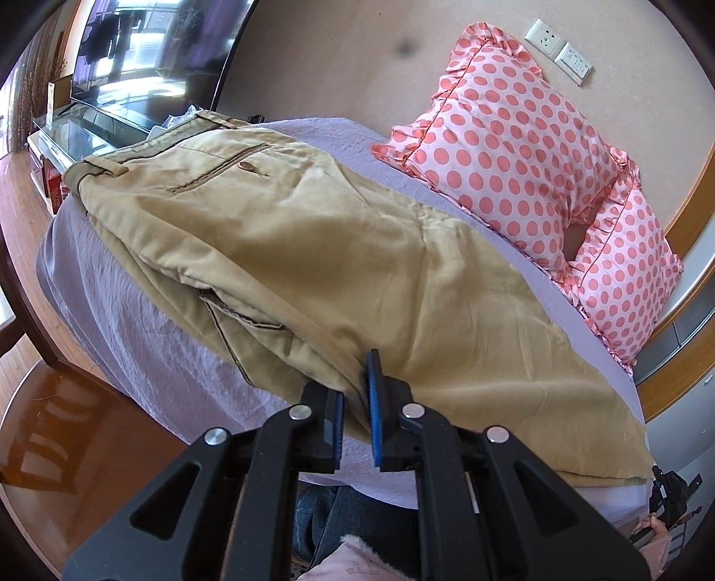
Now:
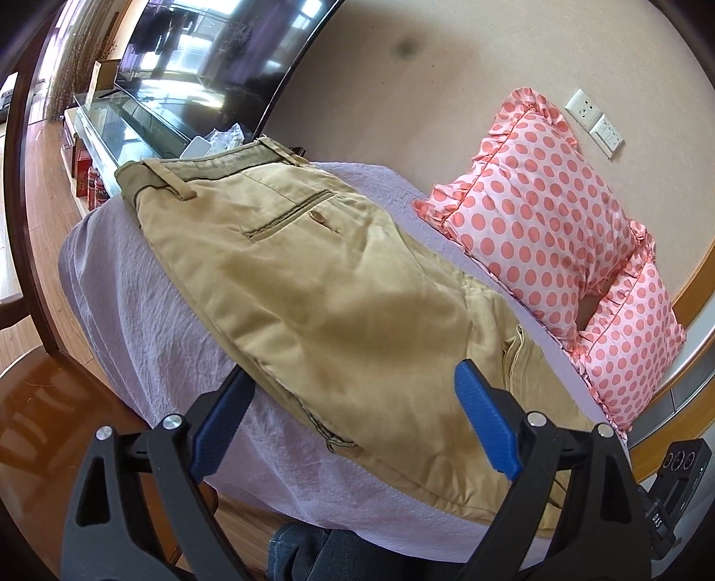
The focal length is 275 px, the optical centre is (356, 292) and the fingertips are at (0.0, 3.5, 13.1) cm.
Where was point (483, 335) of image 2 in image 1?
[441, 262]
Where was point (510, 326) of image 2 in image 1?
[480, 253]
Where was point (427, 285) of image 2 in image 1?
[367, 212]
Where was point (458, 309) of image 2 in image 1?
[408, 234]
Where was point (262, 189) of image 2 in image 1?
[194, 154]
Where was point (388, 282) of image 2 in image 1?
[316, 209]
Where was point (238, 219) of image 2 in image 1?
[165, 180]
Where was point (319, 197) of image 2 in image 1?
[252, 150]
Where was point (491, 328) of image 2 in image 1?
[453, 256]
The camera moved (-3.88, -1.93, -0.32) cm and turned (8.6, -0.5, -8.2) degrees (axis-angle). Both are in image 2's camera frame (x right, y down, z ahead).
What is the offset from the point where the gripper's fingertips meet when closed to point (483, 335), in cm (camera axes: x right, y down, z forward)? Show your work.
Match in image 1: (441, 262)
Lens distortion: too large to triangulate
Depth by eye ≈ 22.4 cm
Right of the camera ≈ 11.3 cm
Down from the camera ≈ 3.9 cm
From the fingertips = (right, down, depth) - fingertips = (11.3, 3.9, 22.4) - (0.0, 3.5, 13.1) = (11.3, 0.4, 9.3) cm
Between the fingers? no
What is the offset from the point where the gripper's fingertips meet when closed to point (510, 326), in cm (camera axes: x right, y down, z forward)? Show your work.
Match in image 1: (480, 253)
Lens distortion: too large to triangulate
Depth by eye ≈ 27.9 cm
Right of the camera ≈ 17.7 cm
Down from the camera ≈ 3.9 cm
From the fingertips = (right, down, depth) - fingertips = (17.7, 3.9, 27.9) - (0.0, 3.5, 13.1) = (17.7, 0.4, 14.8) cm
Between the fingers? no
